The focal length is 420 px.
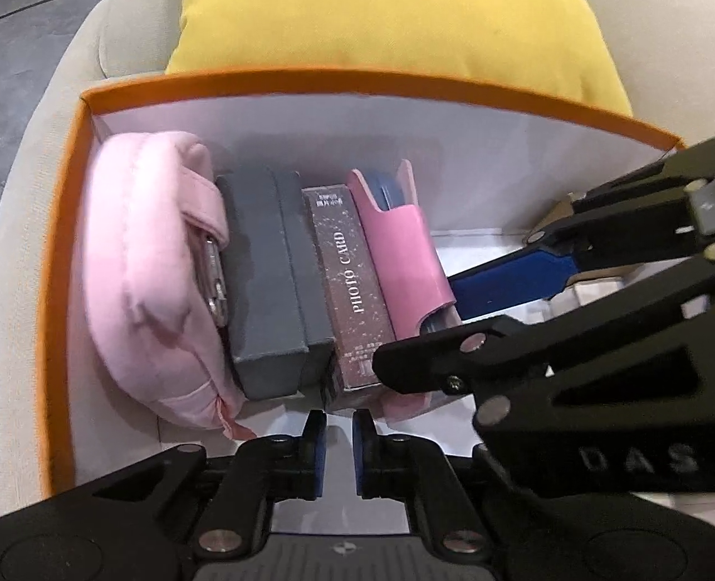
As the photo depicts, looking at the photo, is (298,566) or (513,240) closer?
(298,566)

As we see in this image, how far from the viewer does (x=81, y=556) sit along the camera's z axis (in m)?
0.045

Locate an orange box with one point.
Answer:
(63, 261)

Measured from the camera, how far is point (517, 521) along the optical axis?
6.3 cm

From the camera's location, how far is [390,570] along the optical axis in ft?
0.173

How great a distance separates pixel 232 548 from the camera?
56mm

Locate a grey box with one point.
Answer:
(269,283)

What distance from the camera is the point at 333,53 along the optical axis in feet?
0.637

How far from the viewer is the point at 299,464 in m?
0.091

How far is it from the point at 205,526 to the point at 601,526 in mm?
71

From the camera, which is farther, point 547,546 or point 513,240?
point 513,240

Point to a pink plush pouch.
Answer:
[147,294]

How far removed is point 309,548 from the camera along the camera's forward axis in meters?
0.057

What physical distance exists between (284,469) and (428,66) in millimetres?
209

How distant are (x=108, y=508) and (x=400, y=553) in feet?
0.177

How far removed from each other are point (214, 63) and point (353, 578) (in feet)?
0.762

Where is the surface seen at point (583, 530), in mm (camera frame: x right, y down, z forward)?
(40, 41, 56)

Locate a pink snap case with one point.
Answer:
(397,250)

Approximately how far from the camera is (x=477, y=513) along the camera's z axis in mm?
67

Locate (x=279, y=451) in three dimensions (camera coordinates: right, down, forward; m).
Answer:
(-0.019, 0.040, 0.096)
